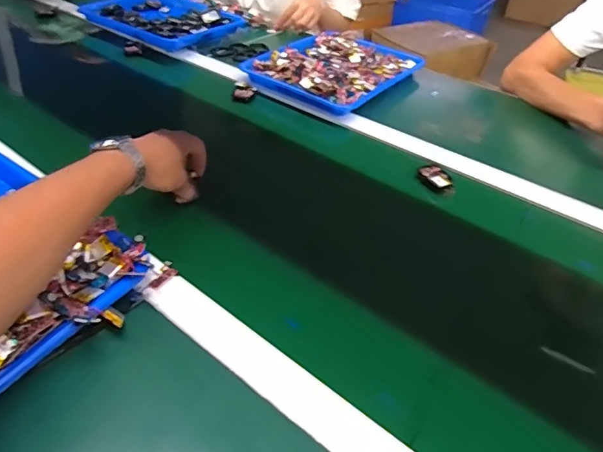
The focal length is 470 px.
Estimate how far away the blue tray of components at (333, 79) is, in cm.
93.8
